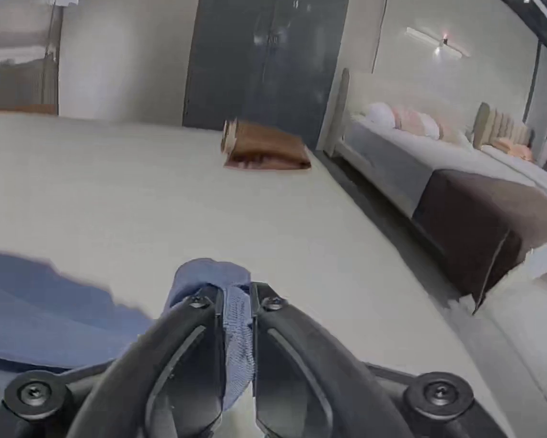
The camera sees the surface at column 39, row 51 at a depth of 140.9cm.
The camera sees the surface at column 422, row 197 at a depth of 152.1cm.
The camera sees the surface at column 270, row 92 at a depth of 248.0cm.
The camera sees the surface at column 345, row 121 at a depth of 254.0cm.
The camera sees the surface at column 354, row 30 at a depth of 226.0cm.
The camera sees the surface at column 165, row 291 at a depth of 35.7cm.
